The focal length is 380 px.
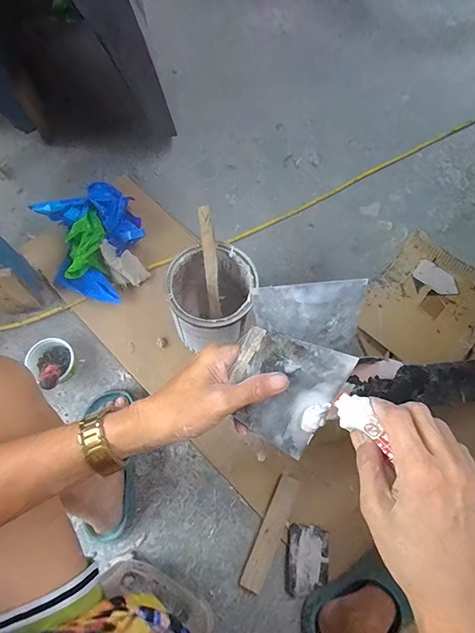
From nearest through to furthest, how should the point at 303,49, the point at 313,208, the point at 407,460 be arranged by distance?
the point at 407,460 → the point at 313,208 → the point at 303,49

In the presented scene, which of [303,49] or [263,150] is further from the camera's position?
[303,49]

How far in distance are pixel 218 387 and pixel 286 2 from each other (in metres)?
1.480

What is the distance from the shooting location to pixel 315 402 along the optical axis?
33.5cm

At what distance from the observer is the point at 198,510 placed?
2.370ft

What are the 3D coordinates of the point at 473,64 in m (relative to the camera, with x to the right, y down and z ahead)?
(0.733, -0.785, 1.180)

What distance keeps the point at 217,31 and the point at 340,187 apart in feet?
2.303

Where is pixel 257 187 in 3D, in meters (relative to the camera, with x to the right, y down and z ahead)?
(0.052, -0.337, 0.991)

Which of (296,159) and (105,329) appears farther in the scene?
(296,159)

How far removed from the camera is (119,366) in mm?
814

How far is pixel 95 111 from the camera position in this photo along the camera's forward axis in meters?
1.046

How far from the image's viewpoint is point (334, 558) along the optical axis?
0.685 meters

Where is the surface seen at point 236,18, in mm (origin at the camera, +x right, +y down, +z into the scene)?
(-4, -977, 1244)

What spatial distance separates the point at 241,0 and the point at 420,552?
161.0cm

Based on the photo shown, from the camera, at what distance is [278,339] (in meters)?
0.319

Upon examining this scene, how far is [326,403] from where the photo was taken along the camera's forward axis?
0.333 meters

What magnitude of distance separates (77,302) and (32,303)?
0.297 ft

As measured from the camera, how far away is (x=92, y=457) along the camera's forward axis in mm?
293

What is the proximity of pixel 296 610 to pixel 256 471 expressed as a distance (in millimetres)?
235

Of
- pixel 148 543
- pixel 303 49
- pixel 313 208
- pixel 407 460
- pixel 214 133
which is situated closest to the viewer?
pixel 407 460

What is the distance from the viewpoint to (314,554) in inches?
27.06

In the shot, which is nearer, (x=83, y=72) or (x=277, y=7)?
(x=83, y=72)

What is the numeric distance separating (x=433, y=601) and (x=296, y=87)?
48.43 inches
